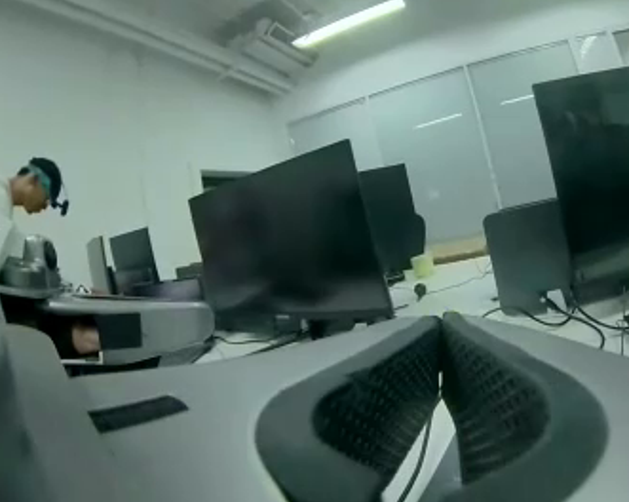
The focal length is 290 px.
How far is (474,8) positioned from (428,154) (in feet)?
6.354

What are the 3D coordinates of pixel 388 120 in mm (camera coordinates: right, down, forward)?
(803, -1523, 3120)

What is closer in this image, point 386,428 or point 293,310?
point 386,428

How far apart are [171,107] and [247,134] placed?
103.7 centimetres

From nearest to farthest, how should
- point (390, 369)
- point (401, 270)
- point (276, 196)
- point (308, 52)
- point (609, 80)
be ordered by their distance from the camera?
point (390, 369) < point (609, 80) < point (276, 196) < point (401, 270) < point (308, 52)

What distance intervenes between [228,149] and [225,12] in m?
1.648

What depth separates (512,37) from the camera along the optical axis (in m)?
2.088

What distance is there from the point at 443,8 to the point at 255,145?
2987 mm

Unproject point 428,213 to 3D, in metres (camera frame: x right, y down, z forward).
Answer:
(1.262, -0.389, 3.098)

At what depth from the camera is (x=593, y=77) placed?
0.847 ft

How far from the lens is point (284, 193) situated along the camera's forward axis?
68.9 centimetres

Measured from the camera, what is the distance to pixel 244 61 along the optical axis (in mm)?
3153

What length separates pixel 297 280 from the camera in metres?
0.736

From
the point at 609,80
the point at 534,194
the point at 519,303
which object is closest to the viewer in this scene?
the point at 609,80

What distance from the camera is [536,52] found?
6.505 feet

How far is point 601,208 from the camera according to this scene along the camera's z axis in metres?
0.311

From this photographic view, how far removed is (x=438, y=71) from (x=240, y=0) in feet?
8.206

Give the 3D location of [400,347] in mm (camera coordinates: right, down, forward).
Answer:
(24, 30, 88)

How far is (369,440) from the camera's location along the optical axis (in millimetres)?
83

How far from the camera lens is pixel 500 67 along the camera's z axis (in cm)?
226.3

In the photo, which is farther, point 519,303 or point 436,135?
point 436,135

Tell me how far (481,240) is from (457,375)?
3062 millimetres
